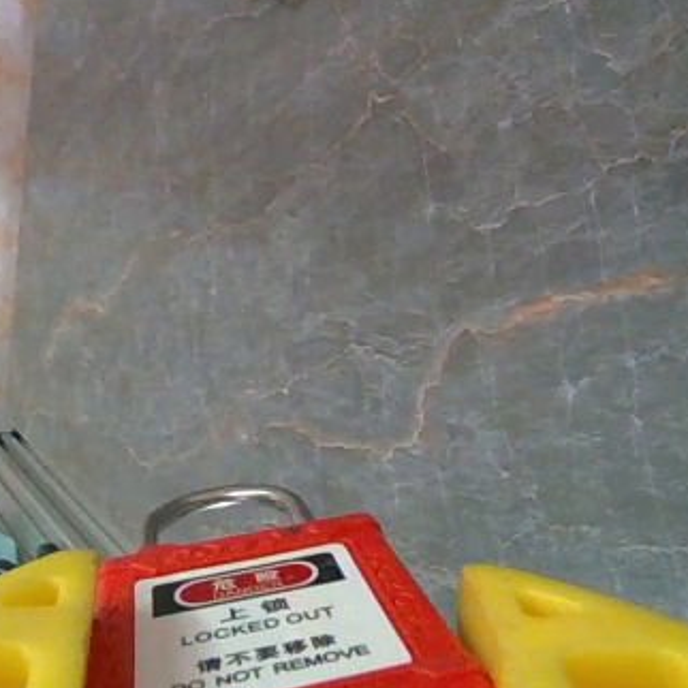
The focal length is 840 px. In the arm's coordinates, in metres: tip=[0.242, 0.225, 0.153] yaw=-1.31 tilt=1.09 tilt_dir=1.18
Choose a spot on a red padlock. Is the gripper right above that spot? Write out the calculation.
Red padlock: pixel (293, 648)
Going straight down, the gripper lands at: (304, 602)
Offset right in the picture ≈ 0.010 m
Offset up in the picture ≈ -0.001 m
Picture right, in the arm's axes = (cos(yaw), sin(yaw)) = (cos(-1.31), sin(-1.31)) = (0.258, -0.966)
Picture up, in the arm's axes = (-sin(yaw), cos(yaw)) = (0.966, 0.258)
Move = offset right × picture right + offset up × picture up = 0.010 × (0.258, -0.966) + (-0.001) × (0.966, 0.258) = (0.002, -0.010) m
Target = tip + move = (0.242, 0.225) + (0.002, -0.010) = (0.244, 0.215) m
Length of the move = √(0.002² + (-0.010)²) = 0.010 m
Lined up (within 0.02 m)? 0.010 < 0.02, so yes
